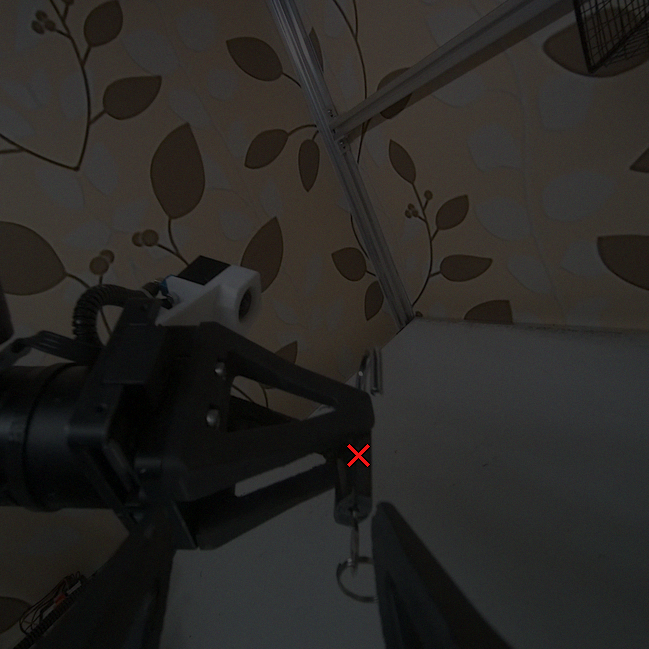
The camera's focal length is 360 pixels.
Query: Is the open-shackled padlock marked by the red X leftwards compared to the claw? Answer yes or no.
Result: no
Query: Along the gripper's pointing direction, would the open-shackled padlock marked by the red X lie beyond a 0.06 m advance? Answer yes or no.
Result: no
